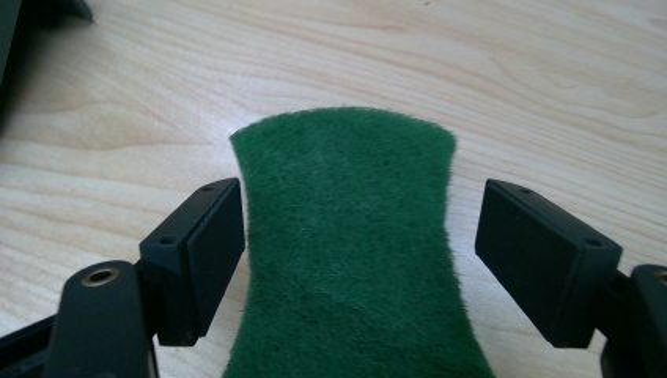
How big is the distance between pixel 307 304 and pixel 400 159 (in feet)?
0.185

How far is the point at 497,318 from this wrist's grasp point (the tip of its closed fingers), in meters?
0.063

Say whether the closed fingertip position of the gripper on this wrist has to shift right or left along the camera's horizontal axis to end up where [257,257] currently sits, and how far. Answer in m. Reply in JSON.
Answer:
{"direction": "left", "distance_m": 0.030}

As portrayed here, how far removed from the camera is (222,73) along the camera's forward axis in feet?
0.509

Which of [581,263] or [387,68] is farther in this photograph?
[387,68]

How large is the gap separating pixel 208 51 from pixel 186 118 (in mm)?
38

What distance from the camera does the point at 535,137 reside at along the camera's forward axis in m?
0.148

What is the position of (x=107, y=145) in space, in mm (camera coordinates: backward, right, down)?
(-140, -92, -18)

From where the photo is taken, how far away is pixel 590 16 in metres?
0.177

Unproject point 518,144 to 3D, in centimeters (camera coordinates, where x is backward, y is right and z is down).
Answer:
(-14.7, 8.1, -2.0)

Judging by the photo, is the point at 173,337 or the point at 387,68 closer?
the point at 173,337

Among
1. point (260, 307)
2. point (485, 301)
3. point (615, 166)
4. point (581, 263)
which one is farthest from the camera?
point (615, 166)

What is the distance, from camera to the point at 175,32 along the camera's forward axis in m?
0.164

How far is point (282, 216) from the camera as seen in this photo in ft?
0.325

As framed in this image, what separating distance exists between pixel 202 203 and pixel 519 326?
0.374 ft

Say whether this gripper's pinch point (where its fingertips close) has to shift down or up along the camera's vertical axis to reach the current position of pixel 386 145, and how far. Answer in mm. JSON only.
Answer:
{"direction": "up", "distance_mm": 23}

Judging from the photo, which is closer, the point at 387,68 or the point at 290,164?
the point at 290,164

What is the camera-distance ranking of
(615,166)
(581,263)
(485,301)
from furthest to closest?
(615,166) → (485,301) → (581,263)

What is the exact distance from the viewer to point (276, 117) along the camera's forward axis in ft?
0.389

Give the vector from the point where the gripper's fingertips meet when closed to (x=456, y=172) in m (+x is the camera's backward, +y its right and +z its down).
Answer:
(-0.028, 0.043, -0.015)

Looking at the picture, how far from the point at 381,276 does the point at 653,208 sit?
0.418 ft

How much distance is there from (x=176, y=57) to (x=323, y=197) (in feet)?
0.362

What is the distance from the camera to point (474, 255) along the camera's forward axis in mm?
128

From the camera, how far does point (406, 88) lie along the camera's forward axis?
0.510 feet

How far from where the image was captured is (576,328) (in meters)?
0.070

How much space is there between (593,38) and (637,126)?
0.052 meters

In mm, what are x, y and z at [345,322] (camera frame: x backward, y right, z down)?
(-87, 3, 34)
